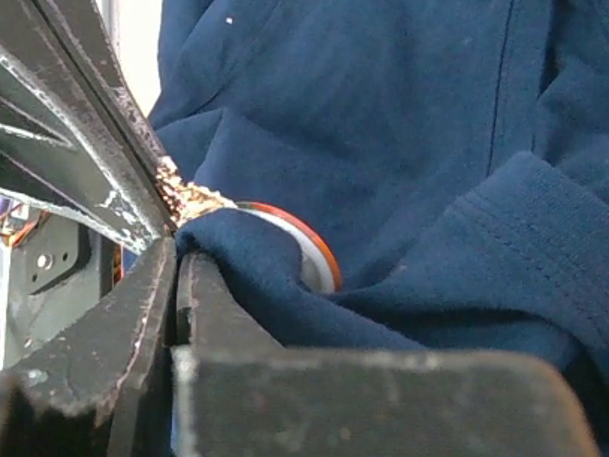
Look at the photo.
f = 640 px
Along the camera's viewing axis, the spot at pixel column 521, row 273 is 5 inches out.
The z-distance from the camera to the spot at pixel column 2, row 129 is 6 inches.
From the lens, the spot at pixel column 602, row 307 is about 5 inches away.
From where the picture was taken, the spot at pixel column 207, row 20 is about 13 inches away.
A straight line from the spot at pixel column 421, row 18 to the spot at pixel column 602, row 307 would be 6 inches long.
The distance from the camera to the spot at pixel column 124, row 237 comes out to 6 inches.
